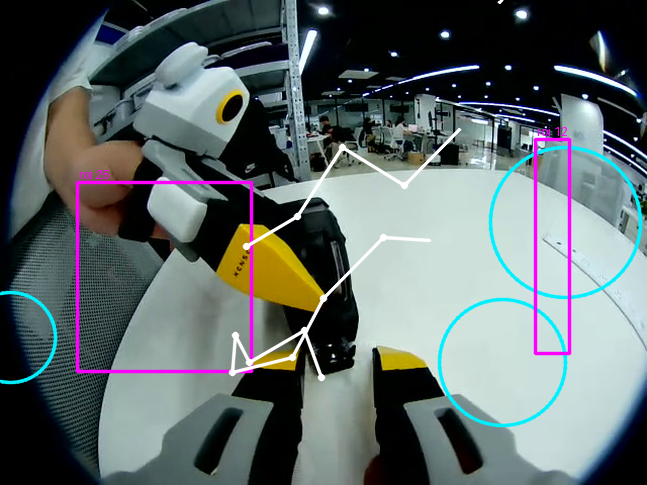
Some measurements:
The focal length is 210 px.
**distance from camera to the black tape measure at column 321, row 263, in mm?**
113

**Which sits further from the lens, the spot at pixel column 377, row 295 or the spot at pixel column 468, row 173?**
spot at pixel column 468, row 173

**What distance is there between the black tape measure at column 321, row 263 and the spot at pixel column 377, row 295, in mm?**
86

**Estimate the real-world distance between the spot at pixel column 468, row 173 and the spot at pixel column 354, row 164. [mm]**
3992

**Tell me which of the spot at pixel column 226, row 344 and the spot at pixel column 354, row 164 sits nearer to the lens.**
spot at pixel column 226, row 344

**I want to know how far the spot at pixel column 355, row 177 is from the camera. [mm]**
536

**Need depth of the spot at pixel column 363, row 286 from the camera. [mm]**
190

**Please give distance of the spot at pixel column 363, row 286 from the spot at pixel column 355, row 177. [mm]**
411

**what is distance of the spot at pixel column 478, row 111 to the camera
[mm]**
4038

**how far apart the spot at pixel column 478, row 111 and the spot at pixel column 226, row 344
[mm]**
6919

